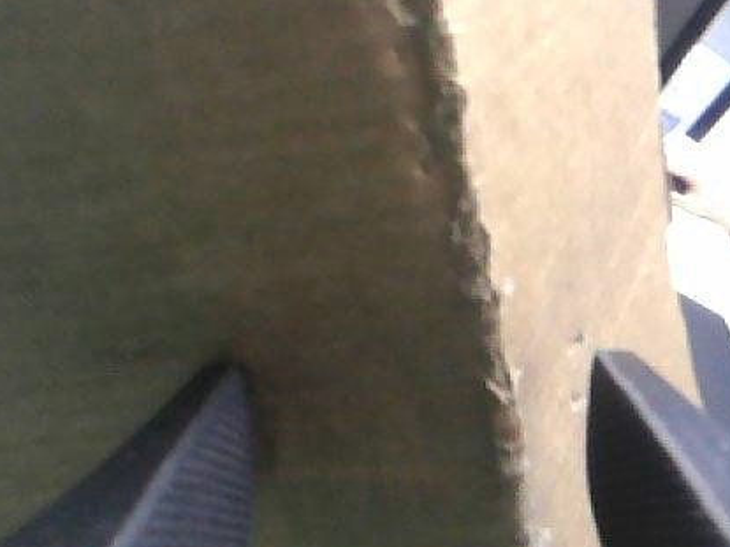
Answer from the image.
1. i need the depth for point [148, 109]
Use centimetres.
10.6 cm
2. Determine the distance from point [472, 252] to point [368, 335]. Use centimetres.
1.9 cm
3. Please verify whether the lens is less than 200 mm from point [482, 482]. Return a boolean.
True
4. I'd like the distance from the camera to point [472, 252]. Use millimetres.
104 mm
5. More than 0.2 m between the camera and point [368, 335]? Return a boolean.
False
